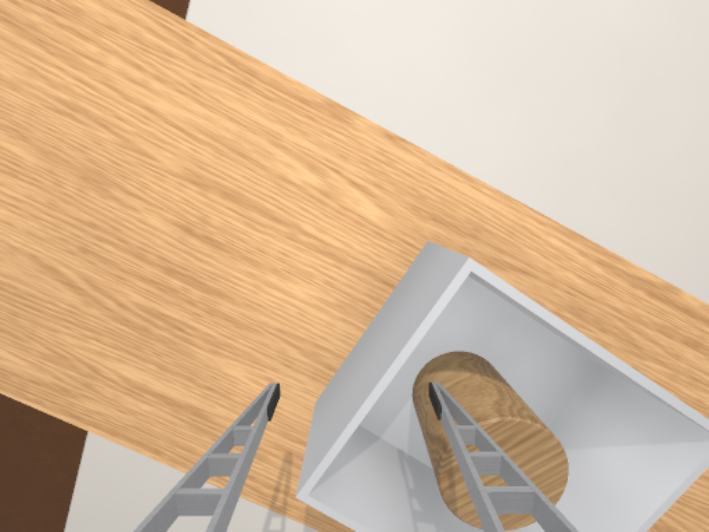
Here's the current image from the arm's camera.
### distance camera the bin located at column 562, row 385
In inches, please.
approx. 7.6 in

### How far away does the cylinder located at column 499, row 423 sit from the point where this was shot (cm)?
approx. 12.8 cm

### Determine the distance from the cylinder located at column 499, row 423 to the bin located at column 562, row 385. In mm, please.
approx. 96 mm

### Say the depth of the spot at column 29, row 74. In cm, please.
approx. 16.9 cm

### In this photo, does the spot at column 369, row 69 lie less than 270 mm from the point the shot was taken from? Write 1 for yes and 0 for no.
1

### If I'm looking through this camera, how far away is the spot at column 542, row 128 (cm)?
approx. 17.3 cm

